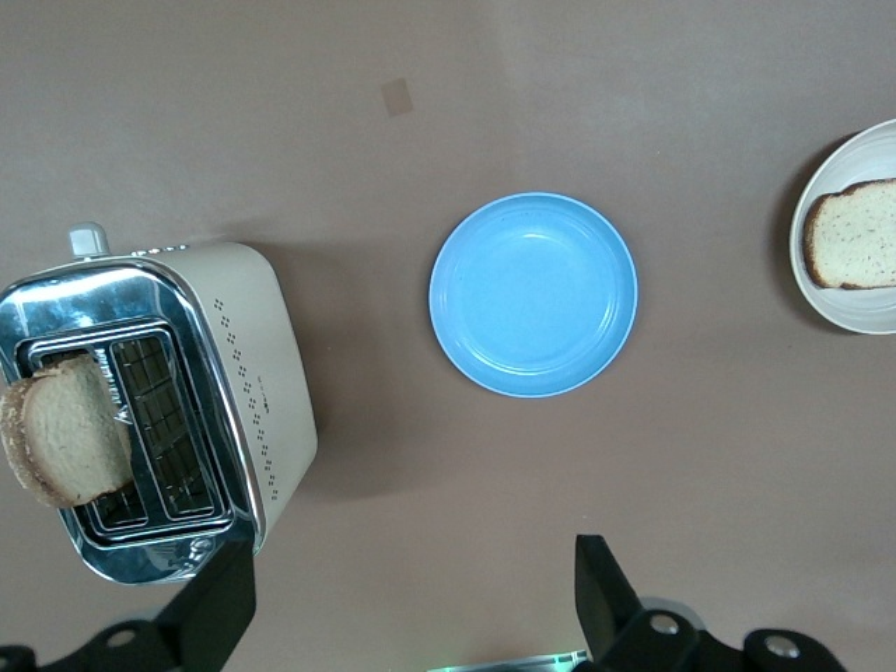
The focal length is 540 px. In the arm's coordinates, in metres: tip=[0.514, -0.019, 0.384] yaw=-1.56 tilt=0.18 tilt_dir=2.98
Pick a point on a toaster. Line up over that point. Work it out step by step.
Toaster: pixel (252, 350)
Where the gripper would land: (453, 304)
Gap right in the picture ≈ -0.160 m
Gap up in the picture ≈ -0.014 m
Picture right, in the arm's axes = (cos(yaw), sin(yaw)) = (cos(-1.56), sin(-1.56)) = (0.011, -1.000)
Picture up, in the arm's axes = (-sin(yaw), cos(yaw)) = (1.000, 0.011)
Move = gap right · picture right + gap up · picture up = -0.160 · (0.011, -1.000) + (-0.014) · (1.000, 0.011) = (-0.016, 0.160) m
Target = tip + move = (0.514, -0.019) + (-0.016, 0.160) = (0.498, 0.141) m
Length of the move = √((-0.016)² + 0.160²) = 0.161 m
Lined up to begin with (within 0.02 m)? 0.161 ≥ 0.02, so no
